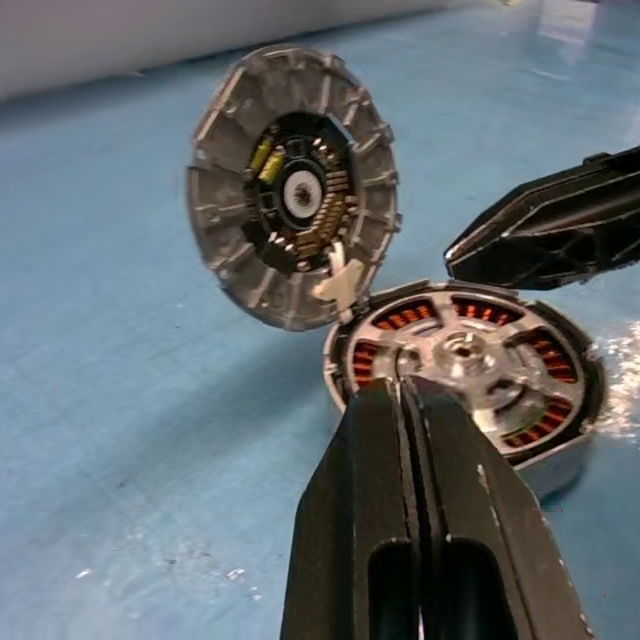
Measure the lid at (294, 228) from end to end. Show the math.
Real size ≈ 8.8 cm
Opposite edges: (283, 44), (301, 330)
Size in the image = √((301 − 283)² + (330 − 44)²) = 287 px
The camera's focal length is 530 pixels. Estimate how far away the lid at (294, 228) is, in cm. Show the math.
Depth = focal length × real size ÷ size in the image = 530 × 8.8 ÷ 287 = 16.3 cm
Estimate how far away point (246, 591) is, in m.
0.153
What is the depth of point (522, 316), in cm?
19.2
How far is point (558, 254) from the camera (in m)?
0.146
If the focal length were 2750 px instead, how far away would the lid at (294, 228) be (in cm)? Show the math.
Depth = focal length × real size ÷ size in the image = 2750 × 8.8 ÷ 287 = 84.3 cm
